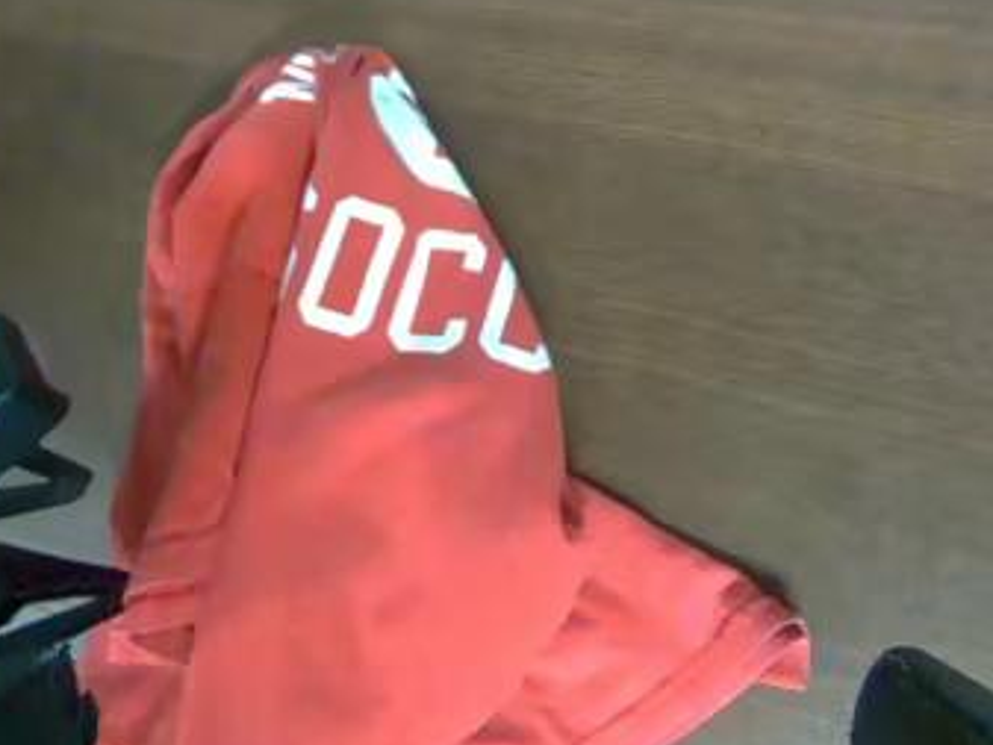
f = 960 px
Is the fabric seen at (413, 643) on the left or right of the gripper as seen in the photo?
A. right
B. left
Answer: B
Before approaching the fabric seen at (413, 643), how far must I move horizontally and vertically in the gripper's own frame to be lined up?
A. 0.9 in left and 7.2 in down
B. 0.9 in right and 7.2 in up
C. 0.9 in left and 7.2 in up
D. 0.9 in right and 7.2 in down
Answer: A
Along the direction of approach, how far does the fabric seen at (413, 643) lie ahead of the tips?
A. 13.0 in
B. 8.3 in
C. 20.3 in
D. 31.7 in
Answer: B
